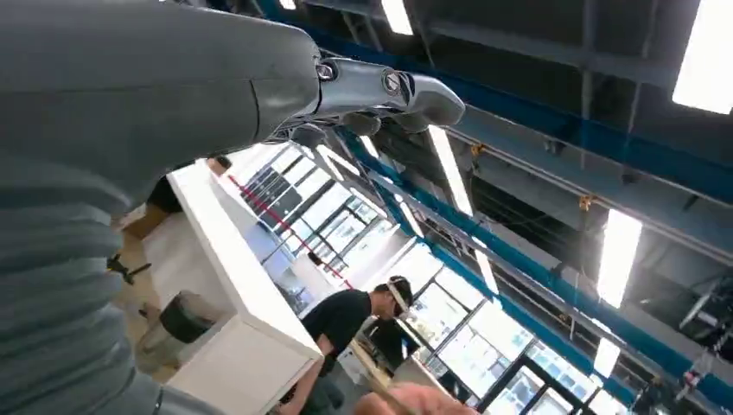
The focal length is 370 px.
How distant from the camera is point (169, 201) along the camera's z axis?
3.481 ft
